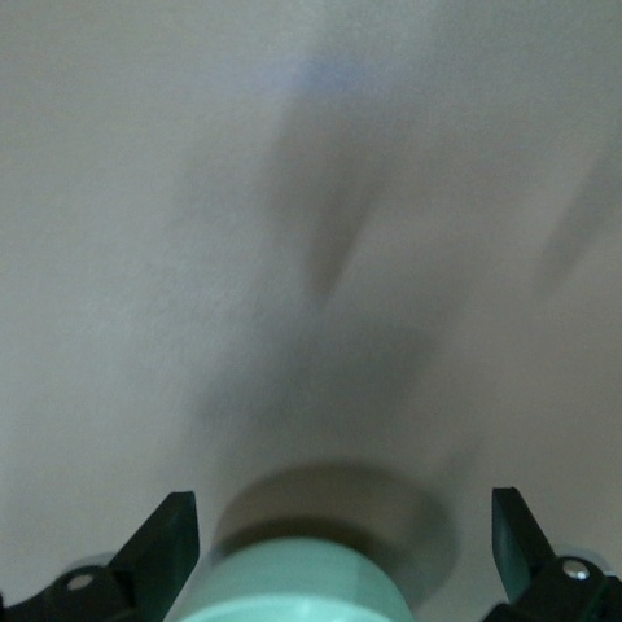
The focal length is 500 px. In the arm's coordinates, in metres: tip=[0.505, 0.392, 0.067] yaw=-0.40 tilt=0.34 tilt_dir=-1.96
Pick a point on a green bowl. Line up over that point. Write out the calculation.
Green bowl: pixel (299, 590)
Where the gripper would land: (353, 380)
Offset right in the picture ≈ -0.026 m
Offset up in the picture ≈ -0.083 m
Picture right, in the arm's axes = (cos(yaw), sin(yaw)) = (cos(-0.40), sin(-0.40)) = (0.921, -0.389)
Picture up, in the arm's axes = (-sin(yaw), cos(yaw)) = (0.389, 0.921)
Move = offset right · picture right + offset up · picture up = -0.026 · (0.921, -0.389) + (-0.083) · (0.389, 0.921) = (-0.056, -0.066) m
Target = tip + move = (0.505, 0.392) + (-0.056, -0.066) = (0.449, 0.326) m
Distance to move = √((-0.056)² + (-0.066)²) = 0.087 m
Lined up before the move (within 0.02 m)? 0.087 ≥ 0.02, so no
